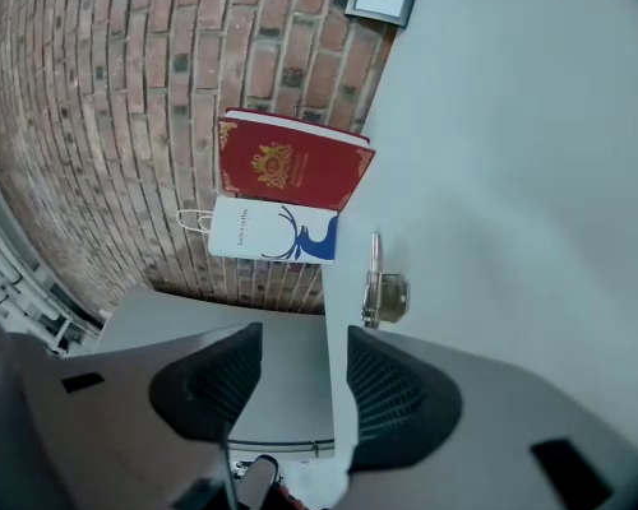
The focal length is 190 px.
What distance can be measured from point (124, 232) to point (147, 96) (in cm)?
50.0

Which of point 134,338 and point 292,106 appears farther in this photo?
point 134,338

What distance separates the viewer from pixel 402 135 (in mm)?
230

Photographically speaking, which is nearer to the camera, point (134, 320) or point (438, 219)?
point (438, 219)

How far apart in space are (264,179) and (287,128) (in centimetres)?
11.7

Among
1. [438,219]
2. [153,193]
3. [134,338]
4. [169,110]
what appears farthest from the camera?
[134,338]

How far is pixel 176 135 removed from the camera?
316mm

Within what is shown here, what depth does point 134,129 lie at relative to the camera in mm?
276

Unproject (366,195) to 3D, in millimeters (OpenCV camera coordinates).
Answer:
(85, -102, 323)

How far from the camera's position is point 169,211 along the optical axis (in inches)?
18.06

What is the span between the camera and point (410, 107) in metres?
0.21

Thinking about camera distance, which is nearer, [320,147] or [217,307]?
[320,147]

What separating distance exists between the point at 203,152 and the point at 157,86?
0.18m

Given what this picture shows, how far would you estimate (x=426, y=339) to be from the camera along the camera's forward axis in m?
0.17

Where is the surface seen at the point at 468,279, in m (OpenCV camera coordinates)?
(0.122, 0.022, 0.138)

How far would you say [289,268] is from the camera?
2.256 ft

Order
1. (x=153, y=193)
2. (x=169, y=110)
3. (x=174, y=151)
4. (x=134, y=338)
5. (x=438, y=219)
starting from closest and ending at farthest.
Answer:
1. (x=438, y=219)
2. (x=169, y=110)
3. (x=174, y=151)
4. (x=153, y=193)
5. (x=134, y=338)

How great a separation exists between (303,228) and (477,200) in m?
0.32

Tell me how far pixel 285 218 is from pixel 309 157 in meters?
0.14

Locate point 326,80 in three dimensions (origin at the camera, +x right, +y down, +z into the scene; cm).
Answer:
(2.1, -33.1, 28.5)

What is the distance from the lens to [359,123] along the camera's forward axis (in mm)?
352

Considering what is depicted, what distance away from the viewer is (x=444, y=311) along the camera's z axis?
0.514 ft

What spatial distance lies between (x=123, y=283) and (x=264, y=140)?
109.5 centimetres
